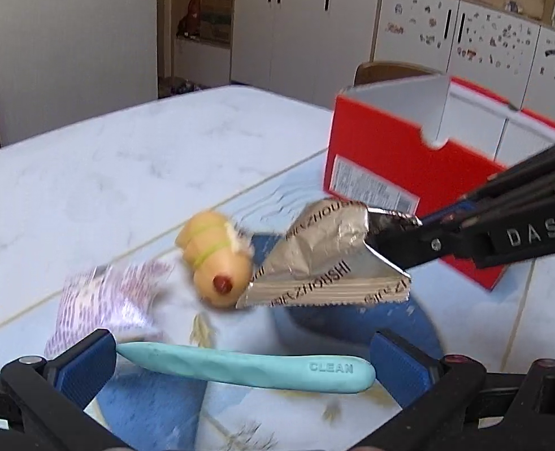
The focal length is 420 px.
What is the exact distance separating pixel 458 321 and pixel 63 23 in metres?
1.21

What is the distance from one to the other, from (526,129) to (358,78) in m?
0.57

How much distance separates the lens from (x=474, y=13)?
166.2 cm

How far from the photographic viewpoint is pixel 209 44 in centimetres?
275.0

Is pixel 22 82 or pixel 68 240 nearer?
pixel 68 240

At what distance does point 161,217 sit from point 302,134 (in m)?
0.27

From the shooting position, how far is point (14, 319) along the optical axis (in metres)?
0.26

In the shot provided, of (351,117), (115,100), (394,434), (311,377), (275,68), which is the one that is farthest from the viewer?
(275,68)

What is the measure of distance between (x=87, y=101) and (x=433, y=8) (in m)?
1.63

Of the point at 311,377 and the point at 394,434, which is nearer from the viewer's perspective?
the point at 394,434

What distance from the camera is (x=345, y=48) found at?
2164 millimetres

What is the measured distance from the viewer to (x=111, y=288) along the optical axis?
23.5 cm

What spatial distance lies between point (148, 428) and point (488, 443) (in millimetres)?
203

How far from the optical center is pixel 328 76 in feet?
7.54

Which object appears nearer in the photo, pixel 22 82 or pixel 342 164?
pixel 342 164

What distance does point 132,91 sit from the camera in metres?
1.31

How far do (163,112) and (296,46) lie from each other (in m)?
1.97

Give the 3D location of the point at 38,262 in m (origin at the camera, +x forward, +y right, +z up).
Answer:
(0.310, -0.198, -0.030)

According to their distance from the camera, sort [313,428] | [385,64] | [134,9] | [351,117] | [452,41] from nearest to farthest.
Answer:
[313,428] → [351,117] → [385,64] → [134,9] → [452,41]

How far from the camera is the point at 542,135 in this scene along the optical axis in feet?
1.59

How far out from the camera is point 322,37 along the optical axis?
2211mm

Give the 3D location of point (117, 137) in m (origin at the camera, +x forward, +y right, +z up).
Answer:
(0.521, -0.209, 0.117)

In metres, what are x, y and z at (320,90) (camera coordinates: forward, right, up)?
(2.374, 0.259, 0.783)
